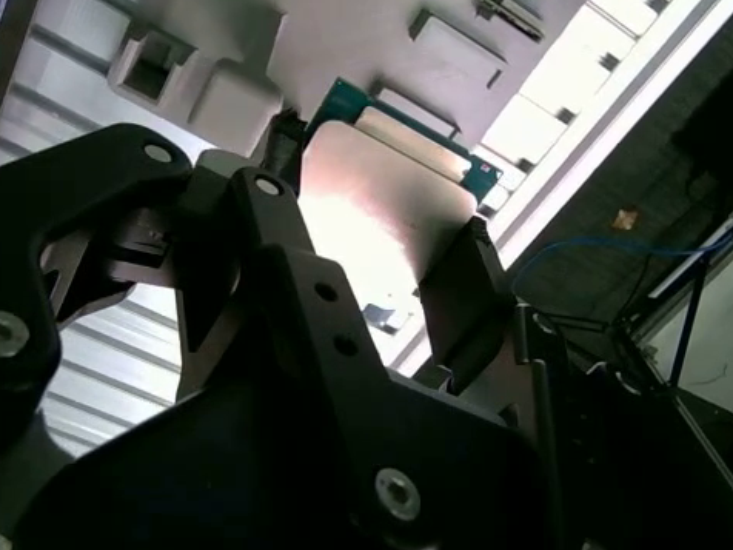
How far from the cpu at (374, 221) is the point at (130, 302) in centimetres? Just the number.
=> 34.8
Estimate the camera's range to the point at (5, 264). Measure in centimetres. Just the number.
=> 7.0
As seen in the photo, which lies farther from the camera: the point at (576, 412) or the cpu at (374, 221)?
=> cpu at (374, 221)
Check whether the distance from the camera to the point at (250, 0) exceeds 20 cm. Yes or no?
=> Yes.
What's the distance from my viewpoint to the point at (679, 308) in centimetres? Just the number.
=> 132.2
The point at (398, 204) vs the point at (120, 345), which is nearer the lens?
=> point at (398, 204)
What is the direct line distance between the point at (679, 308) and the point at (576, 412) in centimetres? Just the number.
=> 137.4
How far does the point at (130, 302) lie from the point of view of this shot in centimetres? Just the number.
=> 44.3
